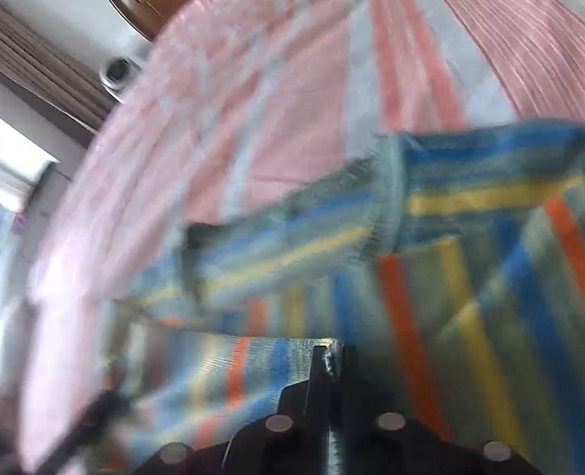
depth from camera for the surface at column 252, row 193
Answer:
0.24 m
I'm checking: the surface at column 402, row 346 further than 0.3 m from the camera? Yes or no?
Answer:
no
Which one is more distant from the lens: the surface at column 493, row 359 or the surface at column 461, row 214?
Answer:
the surface at column 461, row 214
Where along the depth axis is the surface at column 96, row 50, counting from the camera?
Answer:
1.66 m
